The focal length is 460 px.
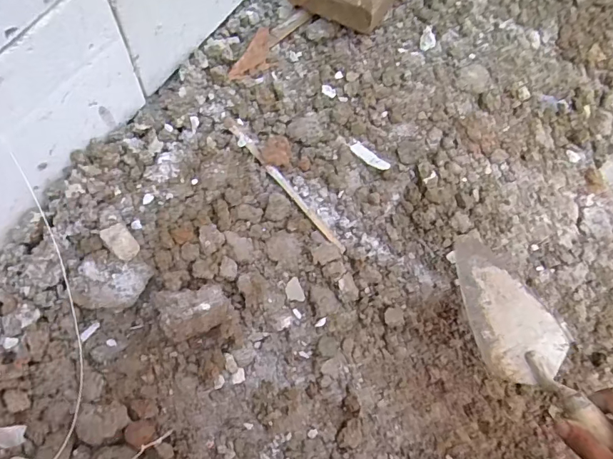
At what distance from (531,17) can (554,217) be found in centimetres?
33.2

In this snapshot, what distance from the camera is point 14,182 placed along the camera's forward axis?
1.453 ft

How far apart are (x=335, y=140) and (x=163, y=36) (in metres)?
0.26

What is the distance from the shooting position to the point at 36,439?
46.6 centimetres

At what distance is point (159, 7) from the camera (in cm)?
49.6

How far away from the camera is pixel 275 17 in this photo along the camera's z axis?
0.66 meters

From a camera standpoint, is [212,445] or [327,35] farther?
[327,35]

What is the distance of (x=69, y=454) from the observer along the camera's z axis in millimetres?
464

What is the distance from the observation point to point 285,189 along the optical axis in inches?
23.42

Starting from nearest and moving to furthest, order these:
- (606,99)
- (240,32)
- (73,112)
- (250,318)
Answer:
(73,112)
(250,318)
(240,32)
(606,99)

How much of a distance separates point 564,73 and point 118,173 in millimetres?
667

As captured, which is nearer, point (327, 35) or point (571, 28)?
point (327, 35)

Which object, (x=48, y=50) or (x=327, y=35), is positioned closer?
(x=48, y=50)

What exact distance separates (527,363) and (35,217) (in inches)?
21.24

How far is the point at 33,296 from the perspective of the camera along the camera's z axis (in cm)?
48.4

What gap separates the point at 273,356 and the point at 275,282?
0.296ft

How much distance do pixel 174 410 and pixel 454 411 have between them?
0.34 m

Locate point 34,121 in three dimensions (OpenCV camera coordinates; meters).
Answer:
(-0.264, -0.105, 0.422)

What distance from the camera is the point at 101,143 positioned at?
1.670 feet

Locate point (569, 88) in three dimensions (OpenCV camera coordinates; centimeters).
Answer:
(39.2, -21.1, 71.7)

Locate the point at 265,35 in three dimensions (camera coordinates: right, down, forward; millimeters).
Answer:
(-57, -269, 631)

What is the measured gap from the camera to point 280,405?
52.0 centimetres

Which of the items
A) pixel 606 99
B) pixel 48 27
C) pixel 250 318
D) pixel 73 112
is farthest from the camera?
pixel 606 99
